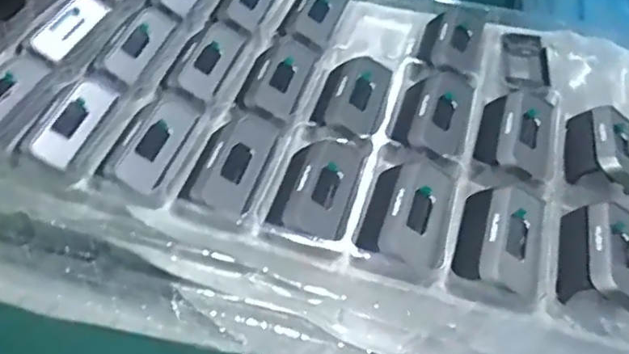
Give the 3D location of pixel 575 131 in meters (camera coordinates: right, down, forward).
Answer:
(0.185, -0.032, 0.453)

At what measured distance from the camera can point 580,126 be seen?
0.452 meters

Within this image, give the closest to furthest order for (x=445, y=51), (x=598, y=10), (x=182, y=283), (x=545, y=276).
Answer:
(x=545, y=276)
(x=182, y=283)
(x=445, y=51)
(x=598, y=10)

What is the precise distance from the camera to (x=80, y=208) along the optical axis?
16.92 inches

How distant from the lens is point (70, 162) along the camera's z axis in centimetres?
41.6

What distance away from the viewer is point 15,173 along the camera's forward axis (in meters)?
0.431

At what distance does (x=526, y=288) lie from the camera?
0.373 meters

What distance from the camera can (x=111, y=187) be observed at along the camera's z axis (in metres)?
0.412

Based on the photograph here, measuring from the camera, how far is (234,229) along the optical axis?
39.9 centimetres

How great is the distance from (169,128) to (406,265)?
0.606 ft

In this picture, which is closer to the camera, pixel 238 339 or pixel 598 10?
pixel 238 339

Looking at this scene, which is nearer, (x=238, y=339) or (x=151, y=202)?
(x=151, y=202)

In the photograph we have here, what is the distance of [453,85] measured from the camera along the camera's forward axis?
475 mm

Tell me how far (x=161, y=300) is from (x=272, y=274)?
112 millimetres

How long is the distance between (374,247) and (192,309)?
161mm

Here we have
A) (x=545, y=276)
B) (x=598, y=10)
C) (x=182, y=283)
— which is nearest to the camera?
(x=545, y=276)

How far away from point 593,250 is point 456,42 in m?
0.209

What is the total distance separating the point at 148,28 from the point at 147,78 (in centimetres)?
4.8

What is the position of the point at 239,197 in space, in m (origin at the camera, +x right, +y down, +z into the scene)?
(-0.047, 0.013, 0.403)

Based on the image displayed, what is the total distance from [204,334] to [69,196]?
14.3 cm

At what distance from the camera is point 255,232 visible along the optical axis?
1.303 ft

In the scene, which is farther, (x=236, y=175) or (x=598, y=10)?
(x=598, y=10)

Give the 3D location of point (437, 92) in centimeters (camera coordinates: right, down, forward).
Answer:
(9.0, -6.2, 46.8)
